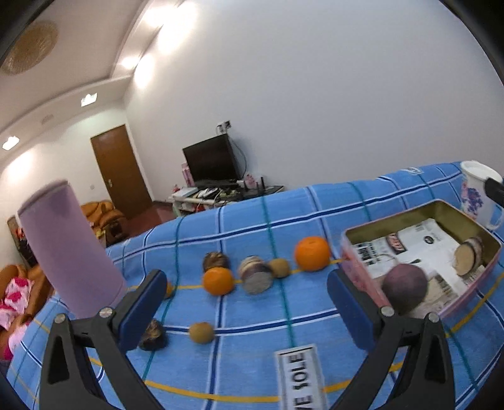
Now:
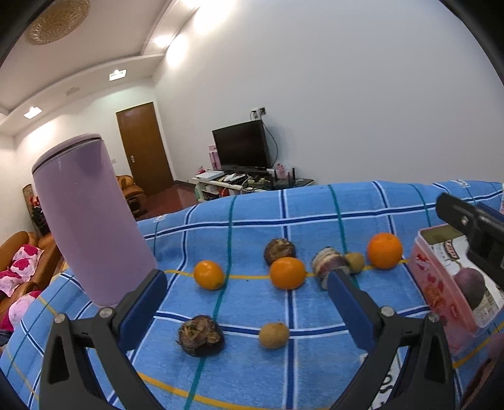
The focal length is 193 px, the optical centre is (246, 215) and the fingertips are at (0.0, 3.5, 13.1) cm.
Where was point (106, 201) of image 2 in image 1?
[78, 234]
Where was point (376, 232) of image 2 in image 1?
[306, 236]
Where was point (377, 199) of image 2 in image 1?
[307, 204]
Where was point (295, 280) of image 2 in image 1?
[223, 287]
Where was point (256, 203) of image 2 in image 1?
[197, 222]
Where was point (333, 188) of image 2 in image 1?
[265, 200]
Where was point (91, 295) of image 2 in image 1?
[76, 313]
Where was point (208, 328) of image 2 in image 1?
[153, 327]
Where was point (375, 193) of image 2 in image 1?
[306, 199]
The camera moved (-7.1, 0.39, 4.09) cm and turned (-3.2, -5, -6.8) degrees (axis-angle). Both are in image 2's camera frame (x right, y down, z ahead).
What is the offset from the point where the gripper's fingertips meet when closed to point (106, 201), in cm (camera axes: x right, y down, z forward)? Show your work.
In image 1: (78, 234)
Lens distortion: too large to triangulate
Estimated depth ≈ 19.2 cm
Right of the camera ≈ -17.3 cm
Down from the camera ≈ -1.8 cm
From the fingertips = (right, down, depth) - fingertips = (-17.3, -1.8, 19.2) - (0.0, 3.5, 13.1) = (-17.3, -5.3, 6.1) cm
Is that point where the fingertips would close? no
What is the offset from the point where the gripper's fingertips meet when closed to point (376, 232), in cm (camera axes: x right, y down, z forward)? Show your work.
In image 1: (306, 236)
Lens distortion: too large to triangulate
Estimated depth ≈ 22.2 cm
Right of the camera ≈ 18.0 cm
Down from the camera ≈ 2.3 cm
From the fingertips = (right, down, depth) - fingertips = (18.0, 2.3, 22.2) - (0.0, 3.5, 13.1) = (18.0, -1.2, 9.1) cm
Is that point where the fingertips would close? no
